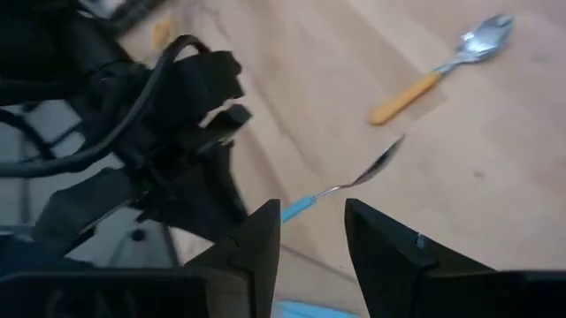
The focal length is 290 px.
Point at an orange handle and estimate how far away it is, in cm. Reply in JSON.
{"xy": [384, 113], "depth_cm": 36.7}
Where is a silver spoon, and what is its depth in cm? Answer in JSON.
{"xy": [484, 41], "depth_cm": 33.4}
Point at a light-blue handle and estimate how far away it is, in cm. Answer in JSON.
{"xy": [302, 204], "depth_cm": 37.6}
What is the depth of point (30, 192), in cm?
203.8
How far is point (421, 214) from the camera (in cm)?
32.0
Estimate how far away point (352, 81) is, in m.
0.403
